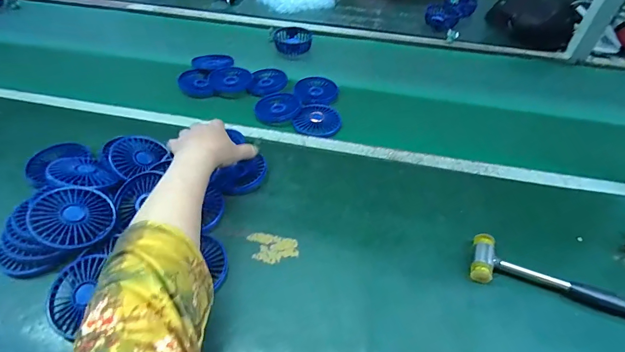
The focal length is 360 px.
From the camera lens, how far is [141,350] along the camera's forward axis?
22.9 cm

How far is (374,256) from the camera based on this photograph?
1.512ft

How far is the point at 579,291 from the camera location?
41.9 cm

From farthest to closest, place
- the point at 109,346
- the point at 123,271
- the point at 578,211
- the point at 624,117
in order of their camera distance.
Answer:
the point at 624,117 → the point at 578,211 → the point at 123,271 → the point at 109,346

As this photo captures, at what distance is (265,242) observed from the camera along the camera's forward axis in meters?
0.47

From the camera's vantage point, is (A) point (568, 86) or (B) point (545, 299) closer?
(B) point (545, 299)

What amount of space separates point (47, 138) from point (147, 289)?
1.514 ft

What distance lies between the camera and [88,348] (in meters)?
0.23

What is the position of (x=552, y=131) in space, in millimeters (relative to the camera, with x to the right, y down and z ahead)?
(500, -93, 743)

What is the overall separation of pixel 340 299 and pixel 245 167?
0.784ft

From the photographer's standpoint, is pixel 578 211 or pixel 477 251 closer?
pixel 477 251

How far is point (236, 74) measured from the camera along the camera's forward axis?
0.71 m

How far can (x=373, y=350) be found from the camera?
0.38 m

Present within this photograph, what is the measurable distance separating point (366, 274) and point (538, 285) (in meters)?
0.20

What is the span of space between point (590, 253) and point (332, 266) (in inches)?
13.64

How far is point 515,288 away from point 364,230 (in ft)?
0.63

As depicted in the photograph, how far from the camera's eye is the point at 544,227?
1.634ft

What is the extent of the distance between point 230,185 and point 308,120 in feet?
0.65

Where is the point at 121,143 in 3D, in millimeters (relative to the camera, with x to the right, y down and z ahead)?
(-277, -47, 516)

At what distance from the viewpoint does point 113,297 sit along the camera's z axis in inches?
10.32

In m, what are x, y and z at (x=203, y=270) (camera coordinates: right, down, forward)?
(-0.104, 0.090, 0.339)

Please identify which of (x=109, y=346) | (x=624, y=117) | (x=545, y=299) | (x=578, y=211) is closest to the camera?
(x=109, y=346)

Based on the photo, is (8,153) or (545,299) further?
(8,153)
